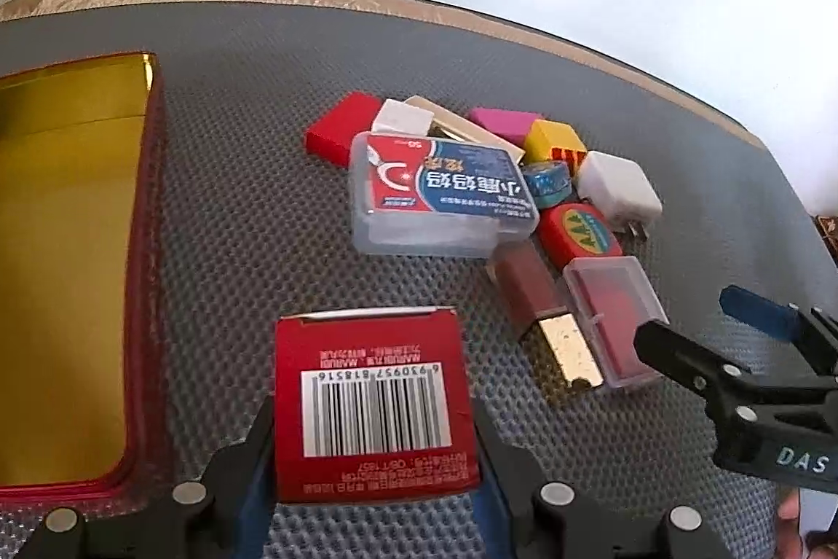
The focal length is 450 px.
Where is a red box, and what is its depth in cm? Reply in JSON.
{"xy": [373, 417], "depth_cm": 9.6}
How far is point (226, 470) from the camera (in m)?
0.083
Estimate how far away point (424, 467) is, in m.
0.091
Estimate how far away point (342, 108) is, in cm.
27.1
